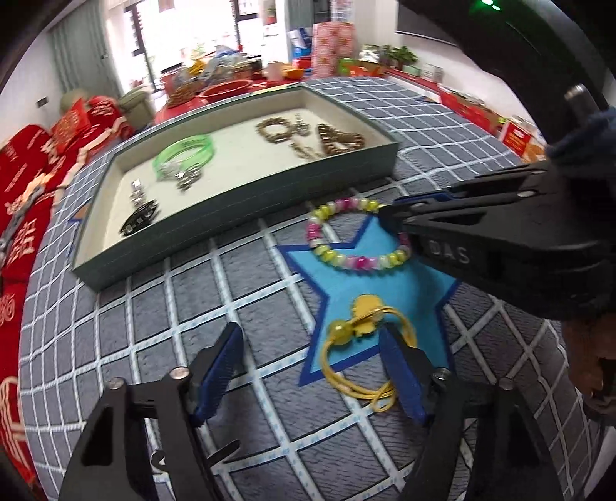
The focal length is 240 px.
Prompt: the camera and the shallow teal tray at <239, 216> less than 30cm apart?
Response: Yep

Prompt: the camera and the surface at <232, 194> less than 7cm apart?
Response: Nope

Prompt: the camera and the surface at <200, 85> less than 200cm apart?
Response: Yep

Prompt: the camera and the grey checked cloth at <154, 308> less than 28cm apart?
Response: Yep

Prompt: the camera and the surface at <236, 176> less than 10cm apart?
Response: Nope

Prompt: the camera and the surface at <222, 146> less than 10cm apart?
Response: Nope

